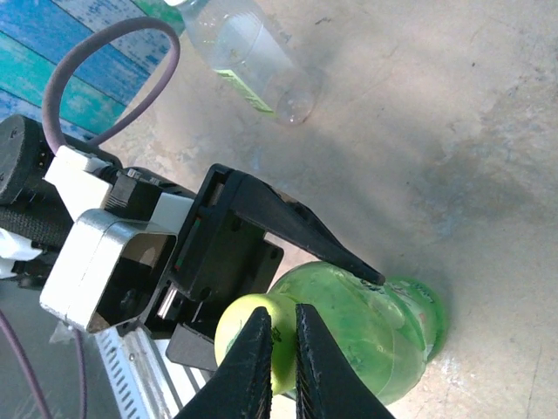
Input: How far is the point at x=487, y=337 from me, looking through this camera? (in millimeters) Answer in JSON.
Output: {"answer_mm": 253}
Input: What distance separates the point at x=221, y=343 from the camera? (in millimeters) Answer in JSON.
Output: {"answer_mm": 107}
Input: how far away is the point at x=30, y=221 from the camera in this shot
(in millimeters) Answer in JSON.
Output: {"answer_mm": 182}
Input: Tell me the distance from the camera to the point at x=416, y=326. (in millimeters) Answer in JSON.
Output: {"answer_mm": 180}
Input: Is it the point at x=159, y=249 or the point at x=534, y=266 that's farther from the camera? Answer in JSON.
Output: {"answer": "point at x=534, y=266"}
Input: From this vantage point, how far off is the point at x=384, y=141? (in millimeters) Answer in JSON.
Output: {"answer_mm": 340}
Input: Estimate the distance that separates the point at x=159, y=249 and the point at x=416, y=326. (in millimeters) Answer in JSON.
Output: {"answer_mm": 137}
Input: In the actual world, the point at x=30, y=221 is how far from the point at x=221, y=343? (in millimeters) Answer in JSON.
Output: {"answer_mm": 142}
